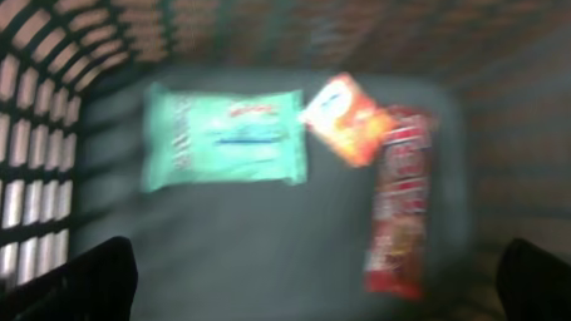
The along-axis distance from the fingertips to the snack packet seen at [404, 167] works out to 25.9 cm.
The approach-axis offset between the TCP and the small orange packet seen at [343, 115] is 26.4 cm.
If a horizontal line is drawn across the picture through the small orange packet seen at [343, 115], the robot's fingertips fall below it.
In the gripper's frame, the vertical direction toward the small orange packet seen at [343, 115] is down.
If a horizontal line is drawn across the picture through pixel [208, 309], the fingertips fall above it.
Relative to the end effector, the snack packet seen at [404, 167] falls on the right.
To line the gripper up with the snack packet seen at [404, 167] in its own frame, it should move 8.6 cm to the right and 14.3 cm down.
